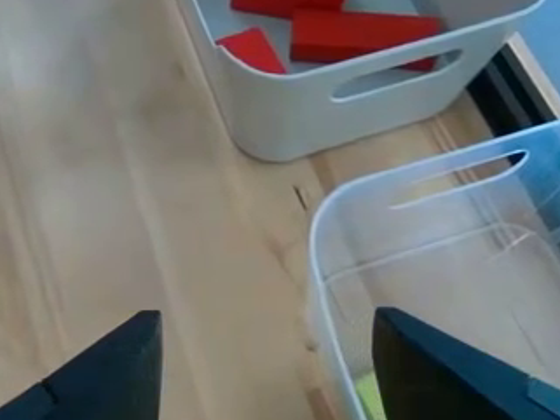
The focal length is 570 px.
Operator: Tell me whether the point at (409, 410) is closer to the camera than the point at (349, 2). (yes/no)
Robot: yes
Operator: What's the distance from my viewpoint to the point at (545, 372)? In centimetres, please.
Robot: around 26 centimeters
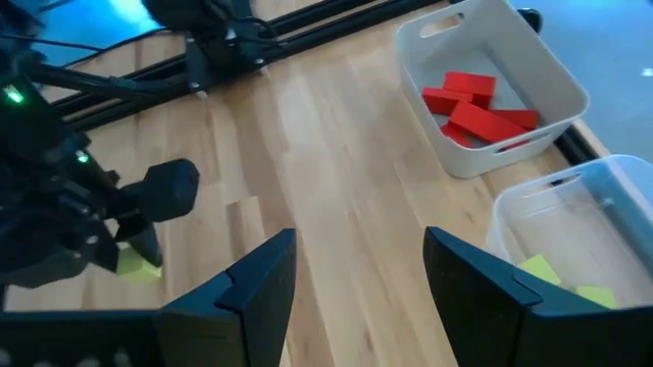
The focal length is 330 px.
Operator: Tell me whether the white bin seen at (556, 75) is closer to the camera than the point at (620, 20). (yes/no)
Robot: yes
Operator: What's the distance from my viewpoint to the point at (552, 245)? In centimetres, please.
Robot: around 34 centimeters
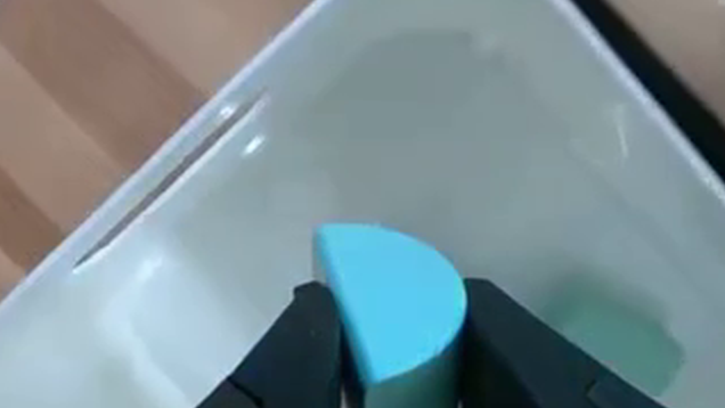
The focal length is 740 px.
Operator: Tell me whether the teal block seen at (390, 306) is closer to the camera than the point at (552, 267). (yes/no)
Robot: yes
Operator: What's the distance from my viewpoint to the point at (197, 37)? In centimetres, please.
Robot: around 19 centimeters
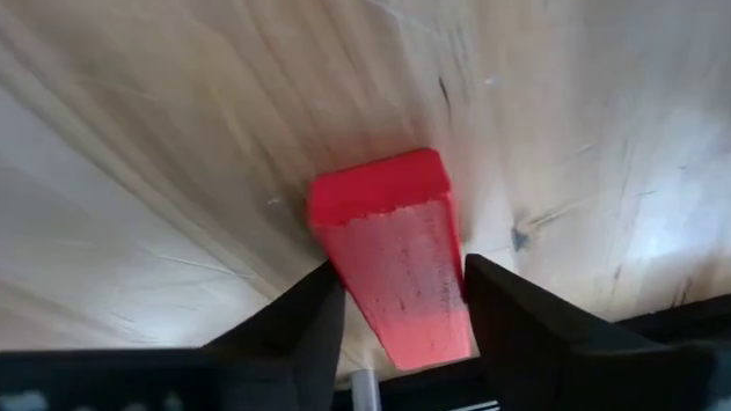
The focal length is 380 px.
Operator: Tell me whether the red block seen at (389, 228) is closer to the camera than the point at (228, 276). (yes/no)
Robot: yes
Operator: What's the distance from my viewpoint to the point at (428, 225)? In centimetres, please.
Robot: around 8 centimeters
